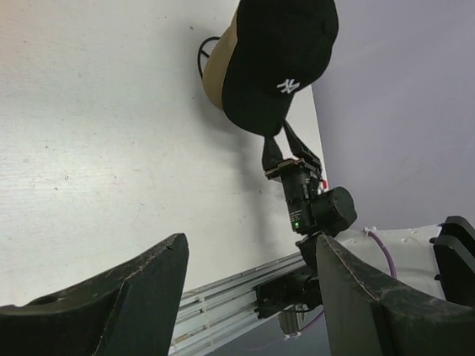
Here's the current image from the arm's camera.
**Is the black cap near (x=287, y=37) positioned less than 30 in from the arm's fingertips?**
yep

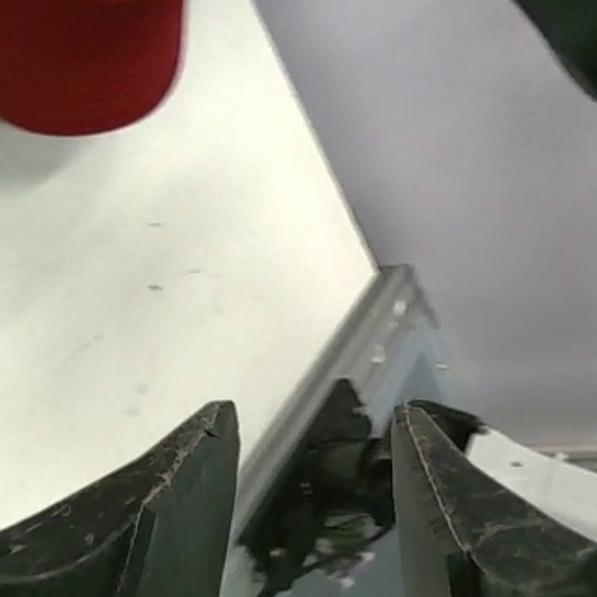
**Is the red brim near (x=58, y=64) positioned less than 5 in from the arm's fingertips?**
nope

